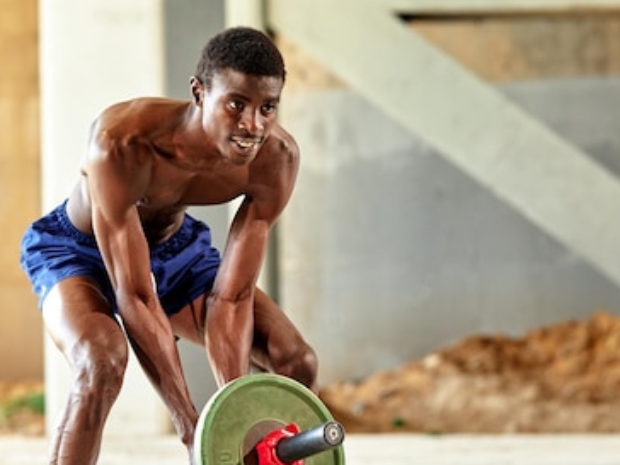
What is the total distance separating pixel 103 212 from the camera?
318 inches

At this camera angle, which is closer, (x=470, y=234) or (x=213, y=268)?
(x=213, y=268)

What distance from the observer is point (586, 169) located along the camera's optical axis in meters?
23.8

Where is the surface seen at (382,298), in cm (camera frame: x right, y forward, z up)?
(60, 2452, -55)

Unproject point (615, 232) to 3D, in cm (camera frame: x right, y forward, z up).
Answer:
(244, 2373, 0)

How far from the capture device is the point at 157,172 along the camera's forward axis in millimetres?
8335

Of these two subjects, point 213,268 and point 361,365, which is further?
point 361,365

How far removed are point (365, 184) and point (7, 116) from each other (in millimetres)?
4545

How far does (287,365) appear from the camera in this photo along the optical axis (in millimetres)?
8601

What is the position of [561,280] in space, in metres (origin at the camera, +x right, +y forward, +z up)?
(2.05, 24.27, -0.39)

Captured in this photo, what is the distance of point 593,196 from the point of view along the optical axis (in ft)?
78.0

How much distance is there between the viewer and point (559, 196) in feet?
78.2

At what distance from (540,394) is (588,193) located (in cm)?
191

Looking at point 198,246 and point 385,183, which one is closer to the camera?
point 198,246

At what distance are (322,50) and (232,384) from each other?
649 inches

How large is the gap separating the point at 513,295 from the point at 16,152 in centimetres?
555

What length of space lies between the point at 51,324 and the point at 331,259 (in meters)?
16.2

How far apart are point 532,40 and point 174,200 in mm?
15931

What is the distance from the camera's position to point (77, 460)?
782cm

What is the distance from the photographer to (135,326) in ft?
26.3

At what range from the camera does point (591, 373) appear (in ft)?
76.3
